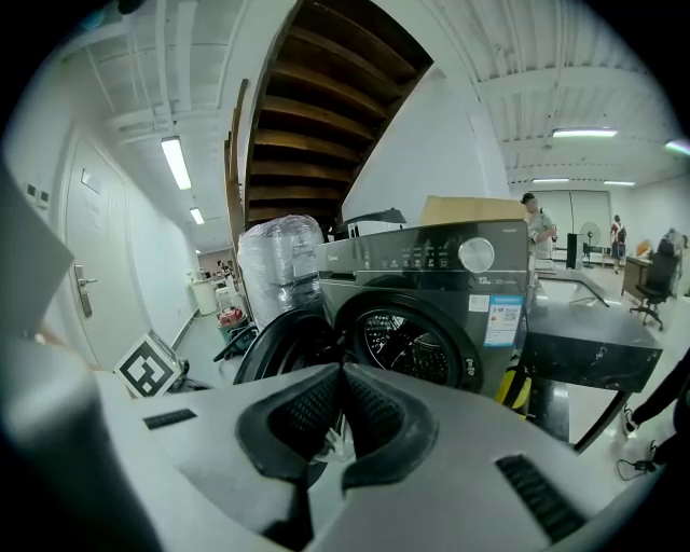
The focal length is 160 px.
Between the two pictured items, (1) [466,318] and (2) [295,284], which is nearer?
(1) [466,318]

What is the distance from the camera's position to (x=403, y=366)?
2.362ft

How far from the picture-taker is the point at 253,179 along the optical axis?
121.1 cm

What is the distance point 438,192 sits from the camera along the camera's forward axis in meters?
1.203

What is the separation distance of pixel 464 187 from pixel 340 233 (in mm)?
1158

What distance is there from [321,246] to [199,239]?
4.821 m

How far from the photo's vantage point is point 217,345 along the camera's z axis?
1.585m

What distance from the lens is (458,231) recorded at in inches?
10.36

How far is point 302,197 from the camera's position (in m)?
1.638

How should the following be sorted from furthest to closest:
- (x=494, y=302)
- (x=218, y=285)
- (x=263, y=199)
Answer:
(x=218, y=285) → (x=263, y=199) → (x=494, y=302)

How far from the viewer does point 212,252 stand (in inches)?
147.03

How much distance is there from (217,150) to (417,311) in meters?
2.786

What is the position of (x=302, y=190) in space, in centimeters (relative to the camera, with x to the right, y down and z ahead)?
(-47.3, -99.2, 162.1)

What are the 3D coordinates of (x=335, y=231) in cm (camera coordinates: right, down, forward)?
(-9.7, -49.2, 157.6)

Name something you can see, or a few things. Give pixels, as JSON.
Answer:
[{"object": "person", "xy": [537, 226]}]

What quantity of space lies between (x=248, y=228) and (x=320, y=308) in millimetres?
1255

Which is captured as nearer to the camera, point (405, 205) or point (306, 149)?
point (306, 149)

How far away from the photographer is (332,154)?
1350mm
